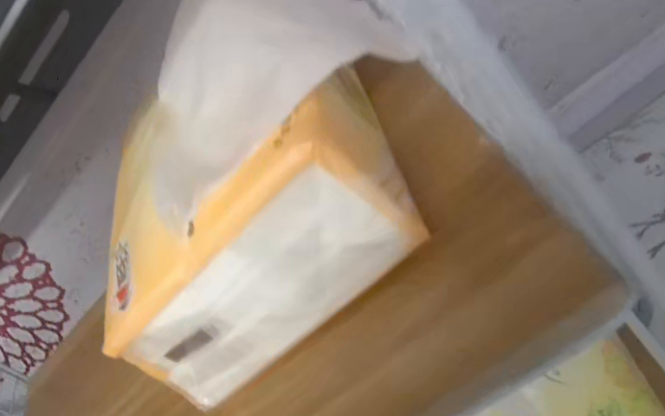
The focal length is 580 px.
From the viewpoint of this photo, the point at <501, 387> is 14.9 centimeters away.
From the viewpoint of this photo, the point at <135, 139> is 23.0 centimeters away.
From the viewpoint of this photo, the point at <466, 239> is 17.4 centimeters away.
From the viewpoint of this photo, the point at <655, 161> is 46.9 centimeters away.
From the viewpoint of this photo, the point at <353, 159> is 16.5 centimeters away.
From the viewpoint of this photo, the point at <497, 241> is 16.7 centimeters away.
